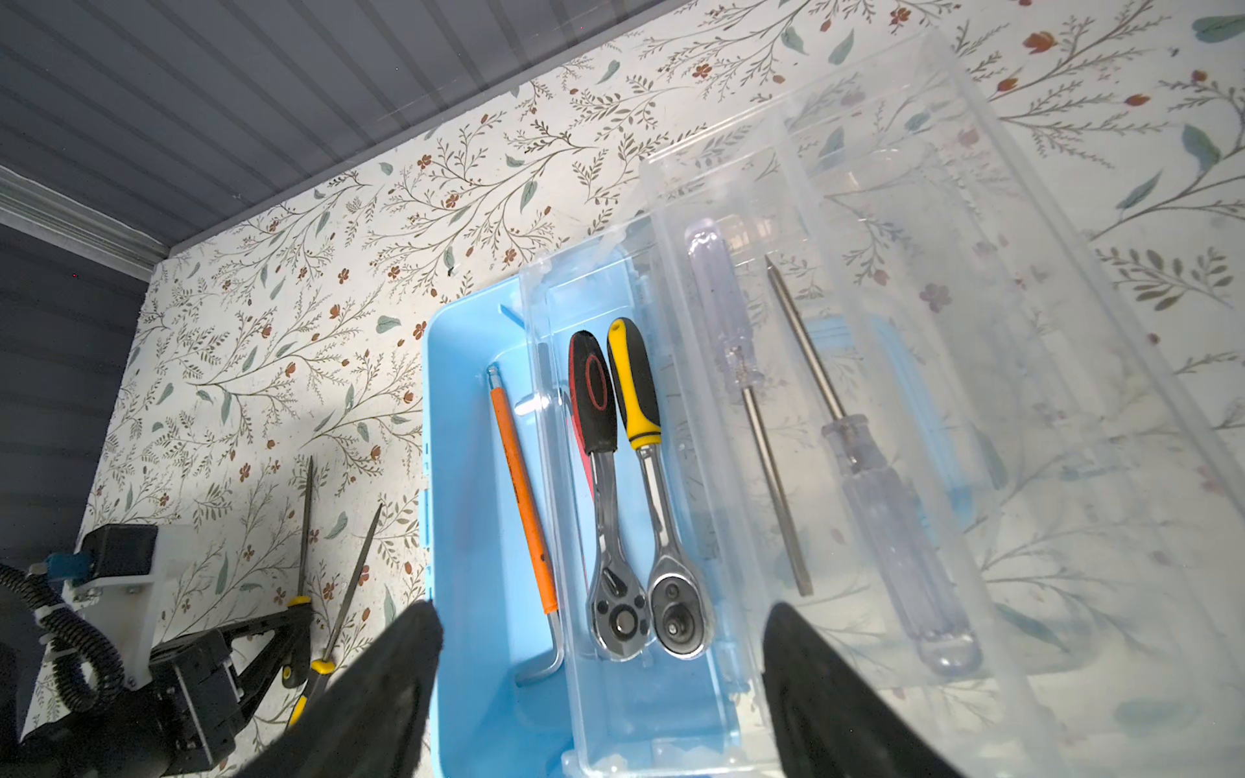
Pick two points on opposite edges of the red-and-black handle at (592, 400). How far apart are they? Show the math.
Real size ≈ 6.4 cm
Edge pixels: (585, 331), (598, 452)
Apparent size = √((598 - 585)² + (452 - 331)²) = 122 px
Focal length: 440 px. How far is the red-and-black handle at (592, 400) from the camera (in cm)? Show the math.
Distance from the camera = focal length · real size / apparent size = 440 · 6.4 / 122 = 23.1 cm
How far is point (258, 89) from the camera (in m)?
0.485
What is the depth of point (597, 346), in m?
0.236
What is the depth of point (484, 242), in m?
0.411
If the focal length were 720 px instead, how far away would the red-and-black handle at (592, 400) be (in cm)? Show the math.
Distance from the camera = focal length · real size / apparent size = 720 · 6.4 / 122 = 37.8 cm
